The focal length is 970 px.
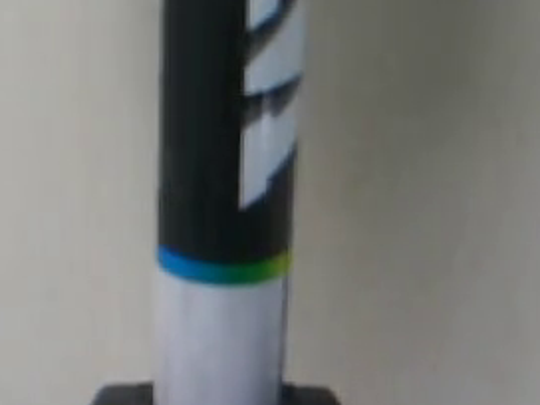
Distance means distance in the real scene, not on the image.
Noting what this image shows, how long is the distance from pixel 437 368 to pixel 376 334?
0.01 meters

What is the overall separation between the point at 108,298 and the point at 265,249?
0.07 meters

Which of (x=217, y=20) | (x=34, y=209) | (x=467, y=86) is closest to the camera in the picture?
(x=217, y=20)

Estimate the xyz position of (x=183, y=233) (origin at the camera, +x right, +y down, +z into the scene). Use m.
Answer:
(-0.008, 0.003, 0.095)

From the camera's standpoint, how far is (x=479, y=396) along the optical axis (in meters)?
0.15

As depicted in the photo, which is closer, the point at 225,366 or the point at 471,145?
the point at 225,366

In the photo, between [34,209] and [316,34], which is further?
[34,209]

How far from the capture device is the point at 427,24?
0.14 metres

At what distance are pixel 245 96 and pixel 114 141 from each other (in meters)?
0.07

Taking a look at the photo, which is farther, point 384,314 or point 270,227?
point 384,314

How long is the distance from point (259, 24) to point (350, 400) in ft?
0.27

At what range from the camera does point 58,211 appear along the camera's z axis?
0.16 m

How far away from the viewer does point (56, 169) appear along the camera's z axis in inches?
6.34

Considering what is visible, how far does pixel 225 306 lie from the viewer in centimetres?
9.6

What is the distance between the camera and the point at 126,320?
164mm

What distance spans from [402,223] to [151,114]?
1.67 inches

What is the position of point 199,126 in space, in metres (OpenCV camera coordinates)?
(-0.007, -0.007, 0.090)

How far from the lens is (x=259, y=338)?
9.8cm

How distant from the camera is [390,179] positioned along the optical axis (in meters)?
0.14

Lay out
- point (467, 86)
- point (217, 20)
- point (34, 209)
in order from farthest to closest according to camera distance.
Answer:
point (34, 209), point (467, 86), point (217, 20)

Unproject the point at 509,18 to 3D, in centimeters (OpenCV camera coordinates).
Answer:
(3.2, -2.5, 13.4)

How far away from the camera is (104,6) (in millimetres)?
152
